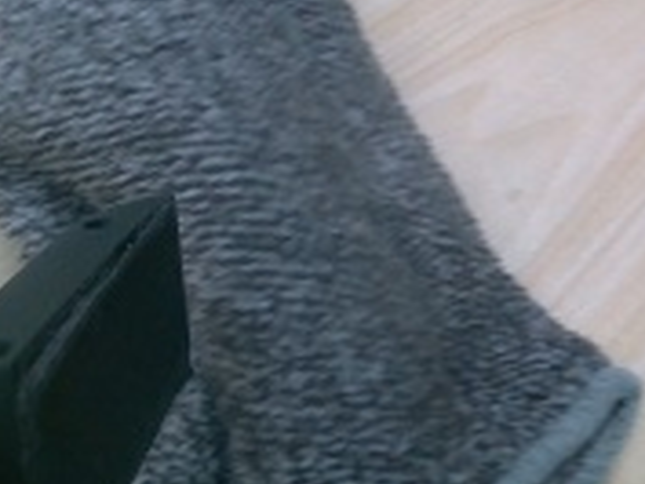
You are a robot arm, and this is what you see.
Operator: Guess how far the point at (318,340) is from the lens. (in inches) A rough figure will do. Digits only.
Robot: 5
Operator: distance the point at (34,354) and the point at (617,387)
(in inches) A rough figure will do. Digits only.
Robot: 4
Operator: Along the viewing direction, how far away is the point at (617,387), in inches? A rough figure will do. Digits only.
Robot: 5
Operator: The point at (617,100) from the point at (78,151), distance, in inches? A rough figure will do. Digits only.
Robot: 5
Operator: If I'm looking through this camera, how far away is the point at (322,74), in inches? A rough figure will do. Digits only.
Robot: 6
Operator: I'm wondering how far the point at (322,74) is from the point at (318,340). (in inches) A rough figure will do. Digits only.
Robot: 2
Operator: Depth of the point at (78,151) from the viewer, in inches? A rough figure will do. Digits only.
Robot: 5
